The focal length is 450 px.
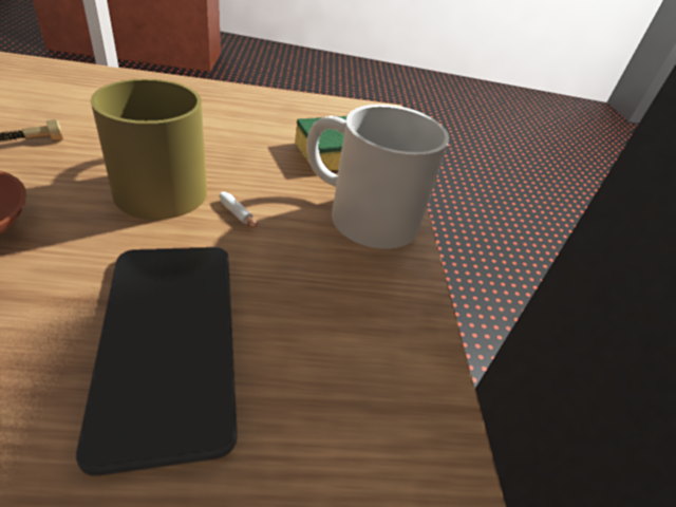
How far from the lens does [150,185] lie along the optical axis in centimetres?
33.8

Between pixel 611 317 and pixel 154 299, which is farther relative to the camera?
pixel 611 317

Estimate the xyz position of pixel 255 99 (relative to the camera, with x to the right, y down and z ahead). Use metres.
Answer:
(-0.100, -0.185, 0.545)

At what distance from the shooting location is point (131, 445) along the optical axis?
221mm

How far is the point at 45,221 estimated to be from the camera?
1.117 ft

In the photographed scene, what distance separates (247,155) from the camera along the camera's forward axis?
449 mm

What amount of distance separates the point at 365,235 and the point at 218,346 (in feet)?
0.49

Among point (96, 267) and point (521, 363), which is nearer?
point (96, 267)

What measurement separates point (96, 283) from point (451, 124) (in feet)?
7.74

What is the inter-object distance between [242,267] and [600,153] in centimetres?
258.6

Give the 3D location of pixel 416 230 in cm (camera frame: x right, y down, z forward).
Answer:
(6.6, -1.9, 37.8)

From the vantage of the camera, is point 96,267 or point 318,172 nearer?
point 96,267

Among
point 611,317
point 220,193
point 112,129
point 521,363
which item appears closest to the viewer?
point 112,129

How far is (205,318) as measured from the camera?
0.28m

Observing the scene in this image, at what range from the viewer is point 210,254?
12.87 inches

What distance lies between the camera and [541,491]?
0.77 metres

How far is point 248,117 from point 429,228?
0.25m

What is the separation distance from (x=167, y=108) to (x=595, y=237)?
24.73 inches

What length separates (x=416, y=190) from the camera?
1.110 ft

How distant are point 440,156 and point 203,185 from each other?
0.630 ft

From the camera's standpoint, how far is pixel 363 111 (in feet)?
1.19

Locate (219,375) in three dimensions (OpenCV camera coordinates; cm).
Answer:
(-6.7, 6.9, 25.6)

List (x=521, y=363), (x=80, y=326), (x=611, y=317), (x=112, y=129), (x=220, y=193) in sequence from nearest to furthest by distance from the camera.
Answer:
(x=80, y=326) < (x=112, y=129) < (x=220, y=193) < (x=611, y=317) < (x=521, y=363)
